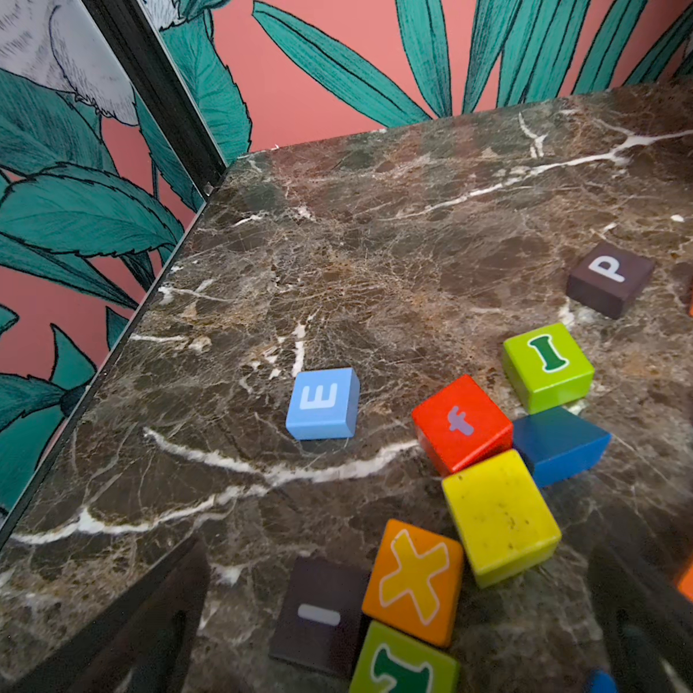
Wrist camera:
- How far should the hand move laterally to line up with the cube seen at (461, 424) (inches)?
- For the fingers to line up with the cube seen at (461, 424), the hand should shift 1.0 inches to the right.
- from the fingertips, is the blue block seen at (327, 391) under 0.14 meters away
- yes
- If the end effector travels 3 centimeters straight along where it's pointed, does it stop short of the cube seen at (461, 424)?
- yes
